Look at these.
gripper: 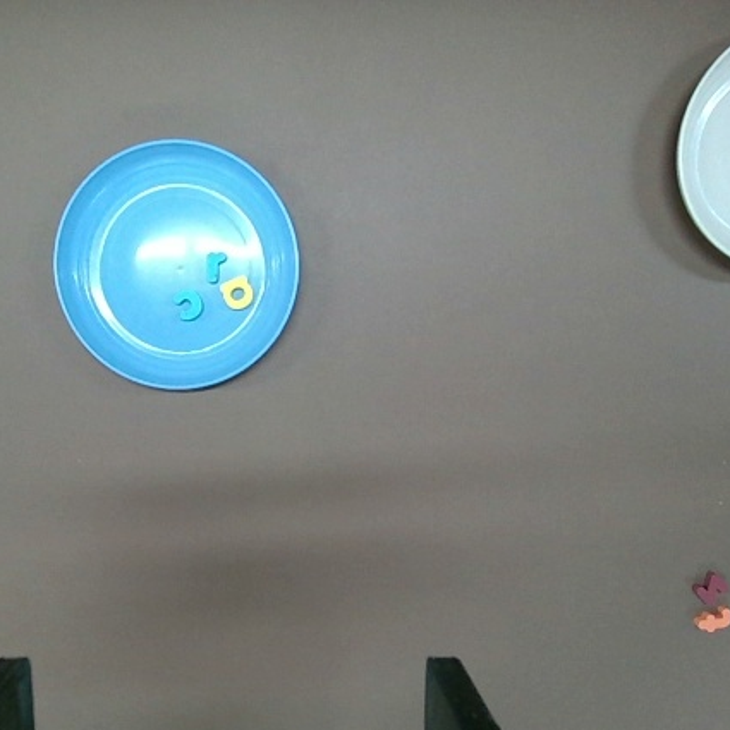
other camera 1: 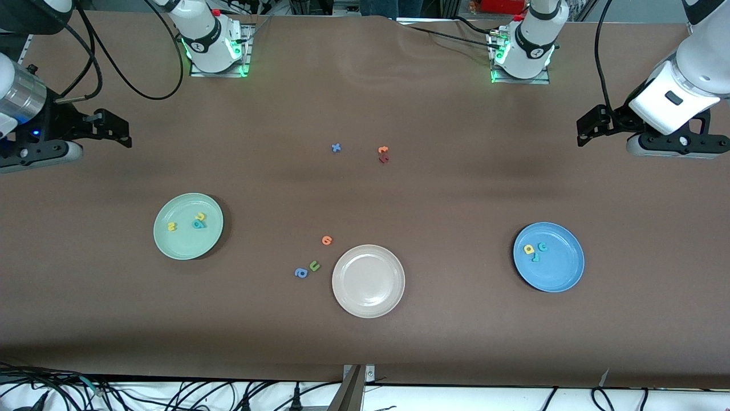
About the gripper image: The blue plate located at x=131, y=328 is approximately 197 millimeters in width.
